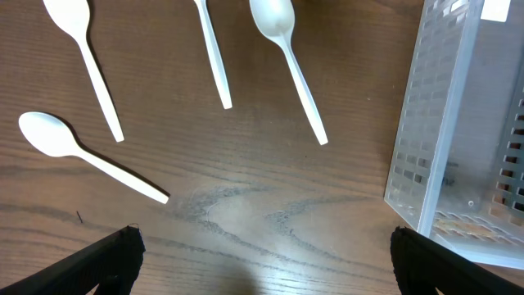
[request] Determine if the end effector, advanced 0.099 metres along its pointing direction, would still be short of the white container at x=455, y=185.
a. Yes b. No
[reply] a
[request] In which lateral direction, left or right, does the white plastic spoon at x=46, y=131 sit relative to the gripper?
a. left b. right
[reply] a
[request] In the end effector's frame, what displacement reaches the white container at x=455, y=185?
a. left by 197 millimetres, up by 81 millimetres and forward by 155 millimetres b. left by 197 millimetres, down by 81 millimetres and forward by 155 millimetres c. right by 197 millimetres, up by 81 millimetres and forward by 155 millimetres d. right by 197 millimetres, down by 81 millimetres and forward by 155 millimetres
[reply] d
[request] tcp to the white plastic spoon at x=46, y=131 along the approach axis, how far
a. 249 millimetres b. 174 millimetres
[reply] b
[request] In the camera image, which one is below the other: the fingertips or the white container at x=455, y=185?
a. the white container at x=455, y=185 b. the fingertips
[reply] b
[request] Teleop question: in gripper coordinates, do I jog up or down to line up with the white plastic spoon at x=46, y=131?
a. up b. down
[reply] b
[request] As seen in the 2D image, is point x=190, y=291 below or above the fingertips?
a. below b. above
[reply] a
